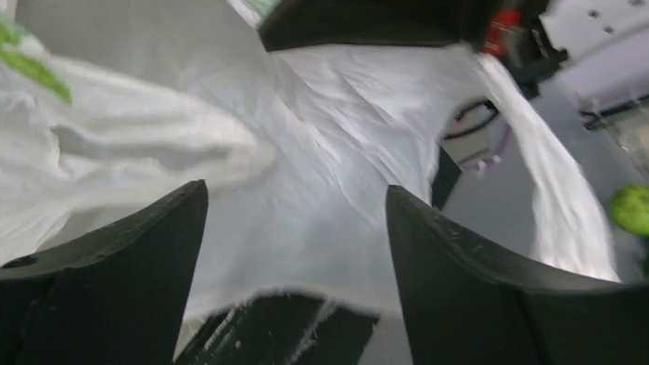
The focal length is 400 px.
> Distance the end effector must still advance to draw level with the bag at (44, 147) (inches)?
3.4
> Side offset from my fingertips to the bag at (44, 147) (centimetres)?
left: 17.8
